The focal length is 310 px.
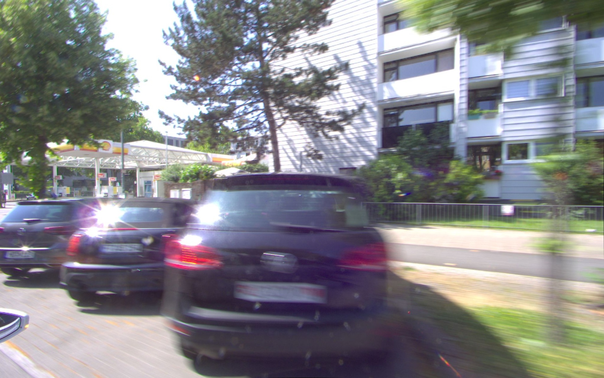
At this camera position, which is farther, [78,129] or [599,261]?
[78,129]

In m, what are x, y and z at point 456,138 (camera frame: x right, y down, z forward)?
(7.77, -2.71, 15.58)

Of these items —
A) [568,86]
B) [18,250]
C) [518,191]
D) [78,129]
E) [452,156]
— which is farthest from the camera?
[452,156]

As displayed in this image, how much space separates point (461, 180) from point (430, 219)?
2110 millimetres

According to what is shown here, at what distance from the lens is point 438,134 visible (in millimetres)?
14880

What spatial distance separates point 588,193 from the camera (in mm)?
11513

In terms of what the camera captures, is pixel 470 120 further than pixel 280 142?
No

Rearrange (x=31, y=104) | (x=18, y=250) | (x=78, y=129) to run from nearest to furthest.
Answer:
1. (x=18, y=250)
2. (x=31, y=104)
3. (x=78, y=129)

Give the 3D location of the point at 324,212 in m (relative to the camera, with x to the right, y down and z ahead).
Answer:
(0.19, 0.14, 2.65)

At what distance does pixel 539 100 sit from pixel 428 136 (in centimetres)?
1318

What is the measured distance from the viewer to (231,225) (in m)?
2.76

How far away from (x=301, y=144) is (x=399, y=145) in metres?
6.45

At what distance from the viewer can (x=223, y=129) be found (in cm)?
1658

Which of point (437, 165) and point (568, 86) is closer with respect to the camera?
point (568, 86)

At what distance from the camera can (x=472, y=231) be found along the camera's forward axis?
10.0m

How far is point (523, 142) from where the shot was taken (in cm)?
1351

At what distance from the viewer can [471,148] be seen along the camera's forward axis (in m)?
14.9

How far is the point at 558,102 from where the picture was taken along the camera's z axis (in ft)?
8.74

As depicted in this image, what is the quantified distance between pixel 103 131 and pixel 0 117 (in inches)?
85.1

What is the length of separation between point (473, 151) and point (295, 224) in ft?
50.9

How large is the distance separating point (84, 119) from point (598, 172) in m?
17.0

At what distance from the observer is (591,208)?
38.4 ft

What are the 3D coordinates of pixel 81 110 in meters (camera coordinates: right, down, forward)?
(-6.12, -2.26, 8.57)
